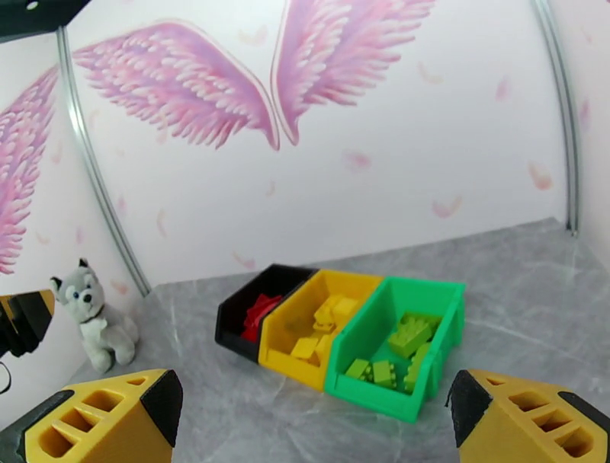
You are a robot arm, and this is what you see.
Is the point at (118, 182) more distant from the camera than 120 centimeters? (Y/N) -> N
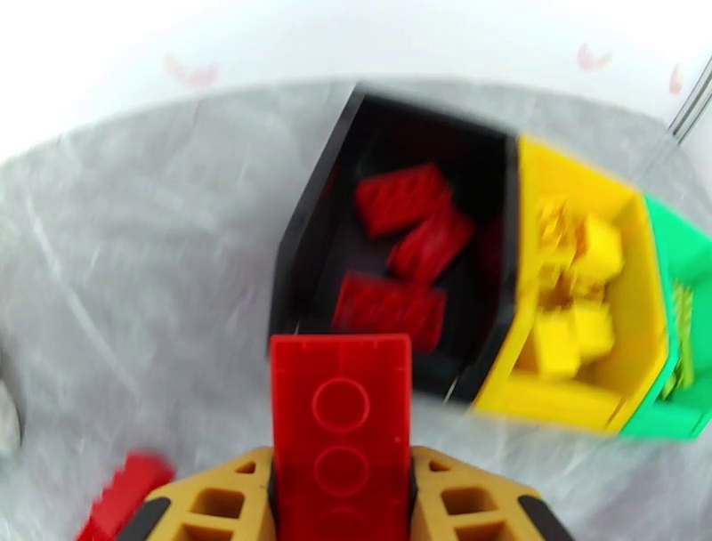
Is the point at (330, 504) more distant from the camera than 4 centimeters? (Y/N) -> Y
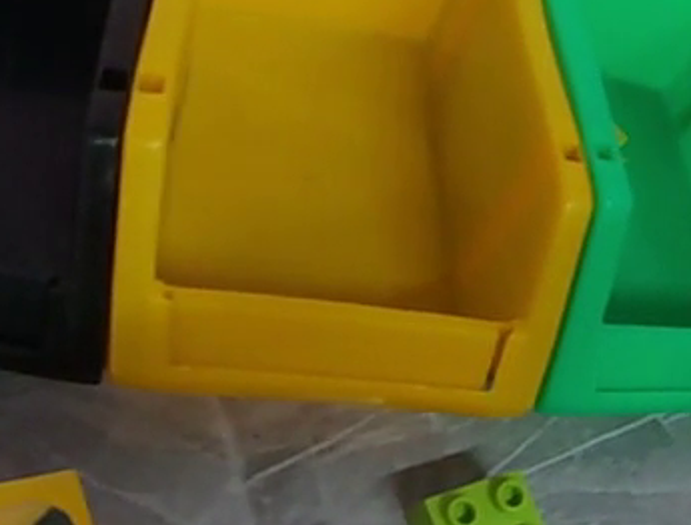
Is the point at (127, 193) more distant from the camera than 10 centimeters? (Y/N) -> Y
